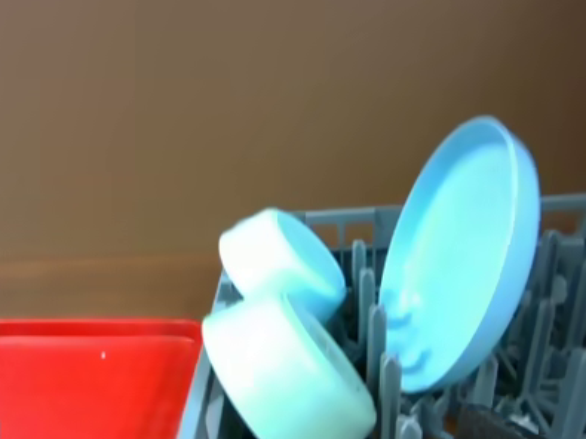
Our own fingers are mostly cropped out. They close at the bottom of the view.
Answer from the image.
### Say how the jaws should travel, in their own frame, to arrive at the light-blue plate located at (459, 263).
right by 16.9 centimeters, then down by 8.3 centimeters, then forward by 24.4 centimeters

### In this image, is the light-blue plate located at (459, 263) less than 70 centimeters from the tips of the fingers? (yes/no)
yes

